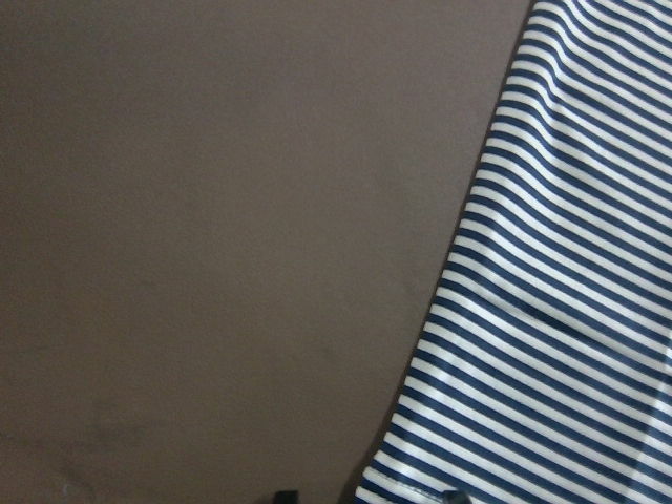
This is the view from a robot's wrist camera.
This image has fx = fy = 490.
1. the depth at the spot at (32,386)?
About 0.151 meters
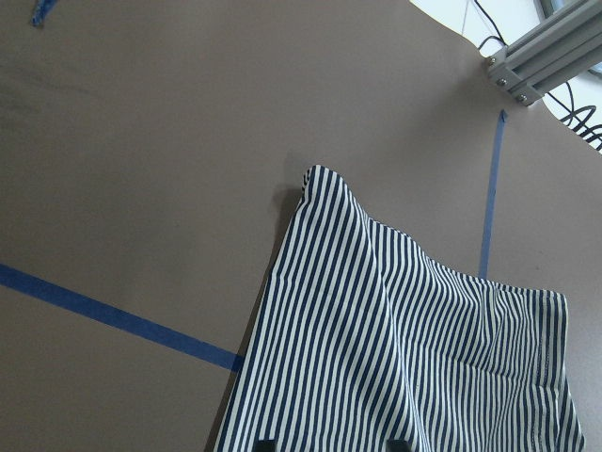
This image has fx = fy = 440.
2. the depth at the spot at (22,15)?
About 0.271 meters
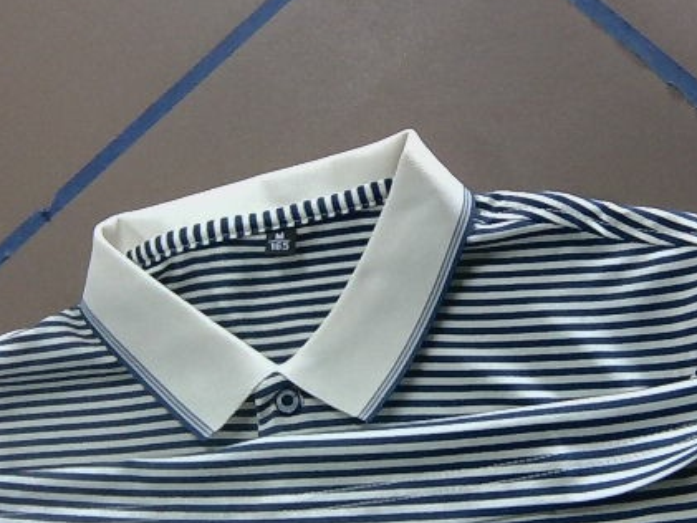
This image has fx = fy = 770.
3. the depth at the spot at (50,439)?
About 0.367 meters
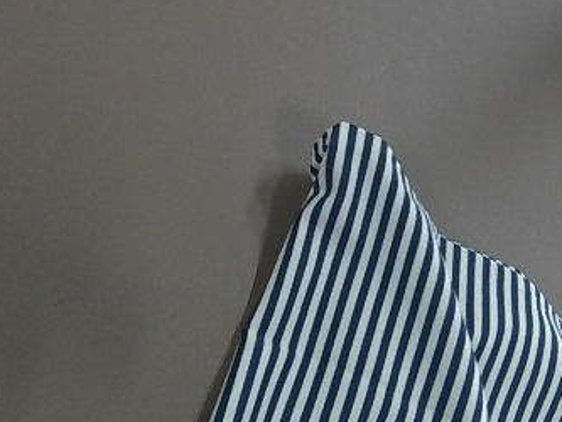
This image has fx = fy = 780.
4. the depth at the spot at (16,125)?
About 0.264 meters
